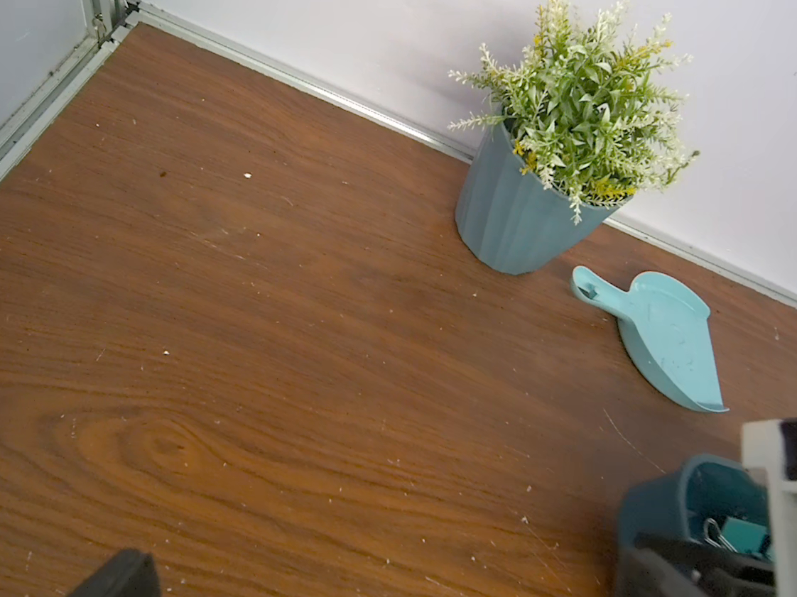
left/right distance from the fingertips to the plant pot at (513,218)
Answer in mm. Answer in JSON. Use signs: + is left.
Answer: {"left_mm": -119}
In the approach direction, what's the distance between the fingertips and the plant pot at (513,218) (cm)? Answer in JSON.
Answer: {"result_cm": 33.4}
